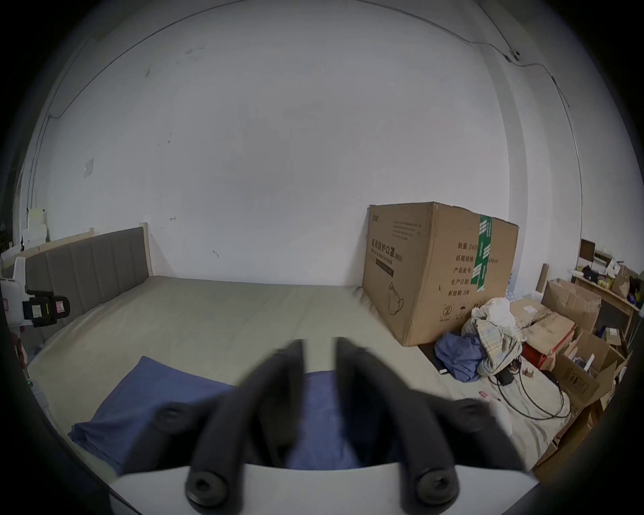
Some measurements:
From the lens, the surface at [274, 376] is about 6.7 centimeters away.
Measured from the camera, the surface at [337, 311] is 83.6 centimeters away.
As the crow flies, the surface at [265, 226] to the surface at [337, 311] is 62.5 centimeters.
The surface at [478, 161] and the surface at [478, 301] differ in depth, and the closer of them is the surface at [478, 301].
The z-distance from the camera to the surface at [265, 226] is 105.9 centimeters.
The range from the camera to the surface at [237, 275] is 111.3 centimeters.
